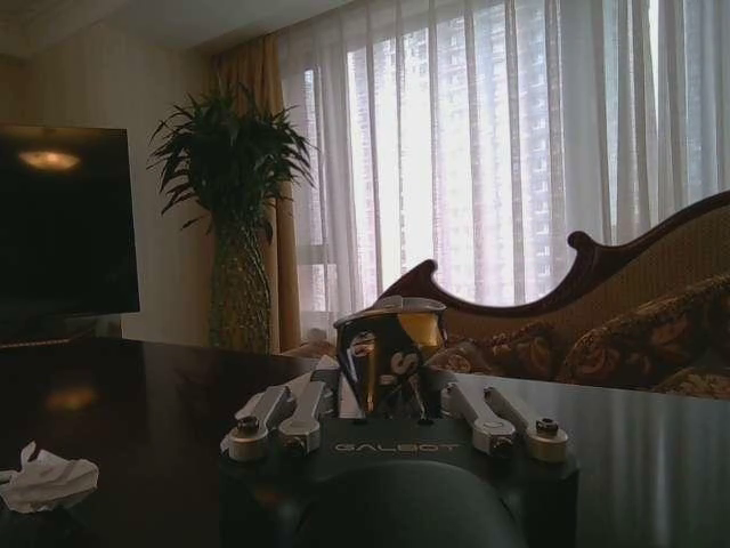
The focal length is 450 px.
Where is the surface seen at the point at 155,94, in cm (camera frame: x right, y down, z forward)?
(-122.1, -109.9, 264.4)

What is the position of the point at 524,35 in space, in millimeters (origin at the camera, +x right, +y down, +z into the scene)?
(779, -1153, 2105)

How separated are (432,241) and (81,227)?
178.5cm

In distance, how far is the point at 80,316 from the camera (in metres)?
2.238

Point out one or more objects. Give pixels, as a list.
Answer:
- can (389, 347)
- tissue (45, 478)

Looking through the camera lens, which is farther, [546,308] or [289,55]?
[289,55]

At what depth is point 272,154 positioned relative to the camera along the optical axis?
83.47 inches

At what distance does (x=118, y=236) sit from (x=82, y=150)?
452 mm

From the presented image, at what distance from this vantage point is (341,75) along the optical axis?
8.650 feet

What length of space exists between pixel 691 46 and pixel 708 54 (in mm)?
72

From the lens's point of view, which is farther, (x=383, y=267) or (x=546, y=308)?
(x=383, y=267)

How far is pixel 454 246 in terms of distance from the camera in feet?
7.659

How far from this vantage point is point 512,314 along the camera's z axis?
158.8cm

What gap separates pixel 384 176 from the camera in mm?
2516

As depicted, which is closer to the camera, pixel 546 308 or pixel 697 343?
pixel 697 343

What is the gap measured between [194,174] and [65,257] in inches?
30.93

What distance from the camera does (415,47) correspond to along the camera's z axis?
7.807ft

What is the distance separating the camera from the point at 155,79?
2643 millimetres
